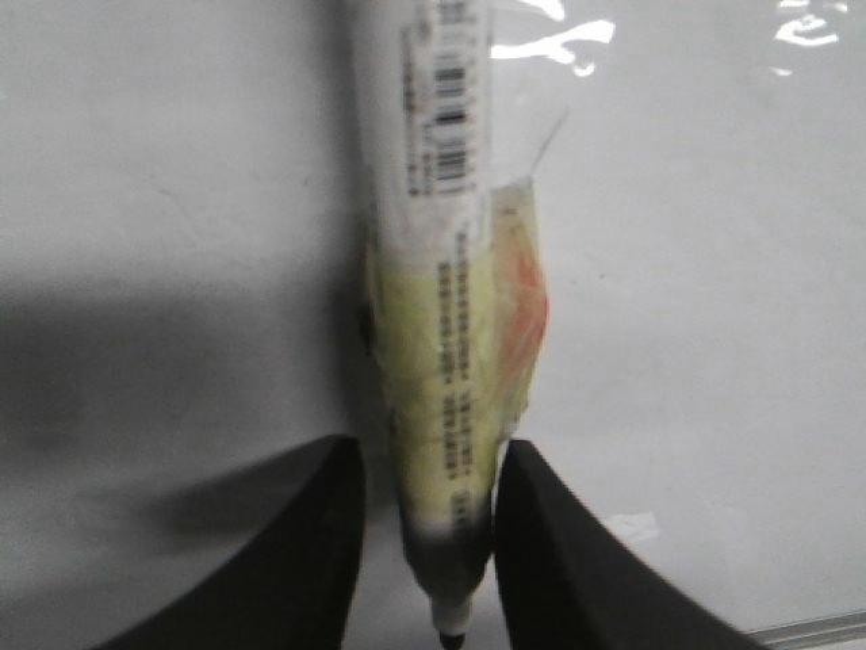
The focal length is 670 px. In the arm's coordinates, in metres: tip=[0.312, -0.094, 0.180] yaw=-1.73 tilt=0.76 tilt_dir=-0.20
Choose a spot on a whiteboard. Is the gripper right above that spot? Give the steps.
Whiteboard: at (704, 340)
Spot straight below the gripper: (431, 487)
Gap right in the image ≈ 0.051 m
Gap up in the image ≈ 0.028 m
Image right, in the arm's axes = (cos(yaw), sin(yaw)) = (cos(-1.73), sin(-1.73)) = (-0.159, -0.987)
Image up, in the arm's axes = (-sin(yaw), cos(yaw)) = (0.987, -0.159)
Move = gap right · image right + gap up · image up = 0.051 · (-0.159, -0.987) + 0.028 · (0.987, -0.159) = (0.020, -0.055) m
New position = tip + move = (0.312, -0.094) + (0.020, -0.055) = (0.332, -0.149) m
Length of the move = √(0.020² + (-0.055)²) = 0.059 m
Lined up (within 0.02 m)? 0.059 ≥ 0.02, so no
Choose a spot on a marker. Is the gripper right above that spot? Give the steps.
Marker: at (453, 352)
Spot straight below the gripper: (431, 487)
Gap right in the image ≈ 0.000 m
Gap up in the image ≈ 0.013 m
Image right, in the arm's axes = (cos(yaw), sin(yaw)) = (cos(-1.73), sin(-1.73)) = (-0.159, -0.987)
Image up, in the arm's axes = (-sin(yaw), cos(yaw)) = (0.987, -0.159)
Move = gap right · image right + gap up · image up = 0.000 · (-0.159, -0.987) + 0.013 · (0.987, -0.159) = (0.013, -0.002) m
New position = tip + move = (0.312, -0.094) + (0.013, -0.002) = (0.325, -0.096) m
Length of the move = √(0.013² + (-0.002)²) = 0.013 m
Lined up (within 0.02 m)? 0.013 < 0.02, so yes
